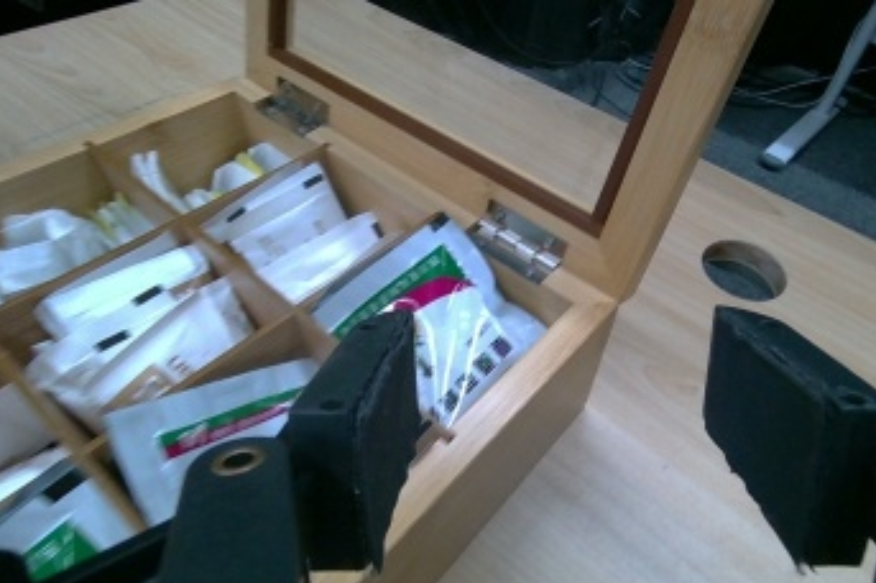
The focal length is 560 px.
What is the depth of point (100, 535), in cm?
14.5
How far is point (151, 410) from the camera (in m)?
0.149
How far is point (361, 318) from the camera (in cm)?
19.7
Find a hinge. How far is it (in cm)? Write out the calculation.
Position in the image: (506, 236)
Endpoints: (506, 262), (530, 222)
Span in pixels = √((530 − 506)² + (262 − 222)²) = 47 px
True span ≈ 1.8 cm
Distance from the camera = focal length × true span / span in pixels = 560 × 1.8 / 47 = 21.4 cm
